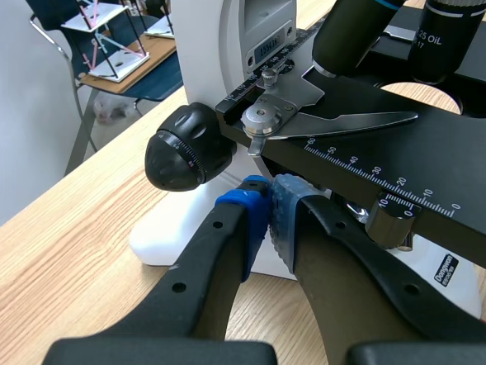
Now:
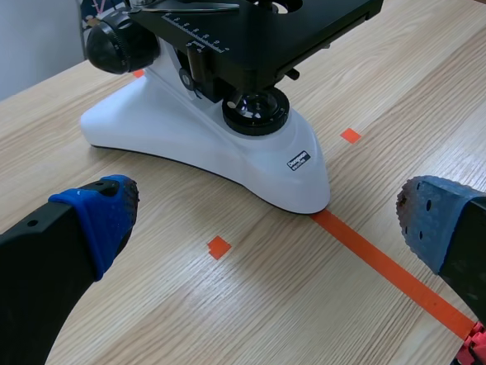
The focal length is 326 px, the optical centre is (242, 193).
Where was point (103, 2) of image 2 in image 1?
[94, 58]
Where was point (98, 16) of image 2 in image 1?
[91, 72]
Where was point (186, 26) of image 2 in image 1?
[356, 163]
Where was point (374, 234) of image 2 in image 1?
out of view
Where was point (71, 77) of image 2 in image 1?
[96, 168]
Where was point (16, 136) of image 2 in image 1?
[47, 260]
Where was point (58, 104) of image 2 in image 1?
[88, 207]
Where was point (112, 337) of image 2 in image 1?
out of view
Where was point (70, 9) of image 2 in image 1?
[60, 69]
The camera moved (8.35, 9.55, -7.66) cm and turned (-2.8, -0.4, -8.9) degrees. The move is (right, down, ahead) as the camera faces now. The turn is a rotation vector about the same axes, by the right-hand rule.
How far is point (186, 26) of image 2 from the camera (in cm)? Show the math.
Same point in image 1: (356, 163)
Lens distortion: small
With the camera's turn undone = (356, 163) rotated by (2.8, 0.4, 8.9) degrees = (364, 165)
Parallax in x = 364 − 186 = 178 px
Pixels from centre = 364 − 242 = 122 px
Depth = (focal length × move right − pixels from centre × move ahead) / parallax = (326 × 8.35 − 122 × (-7.66)) / 178 = (2722.1 − (-934.52)) / 178 = 3656.62 / 178 = 20.5 cm
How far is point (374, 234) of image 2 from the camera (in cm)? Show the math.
Same point in image 1: out of view, so can't triangulate
Estimated depth ≈ 32.2 cm
